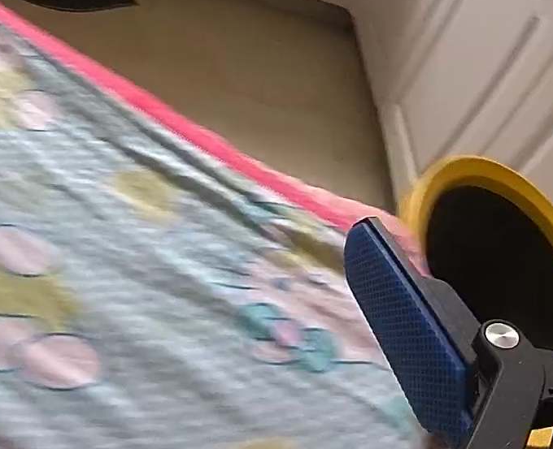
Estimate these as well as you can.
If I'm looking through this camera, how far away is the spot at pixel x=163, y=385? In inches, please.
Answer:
8.1in
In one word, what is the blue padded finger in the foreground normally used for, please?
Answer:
Gripping
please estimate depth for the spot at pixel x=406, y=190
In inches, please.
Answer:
39.4in
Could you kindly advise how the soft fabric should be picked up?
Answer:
Pinch an edge and lift gently.
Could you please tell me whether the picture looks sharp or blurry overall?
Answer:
Much of the picture looks soft and blurry, although the gripper is fairly clear.
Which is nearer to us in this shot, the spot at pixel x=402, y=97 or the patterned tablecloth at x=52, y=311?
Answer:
The patterned tablecloth at x=52, y=311
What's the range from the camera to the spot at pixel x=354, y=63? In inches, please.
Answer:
56.6in
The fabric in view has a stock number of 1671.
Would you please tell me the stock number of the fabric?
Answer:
The stock number of the fabric is 1671.
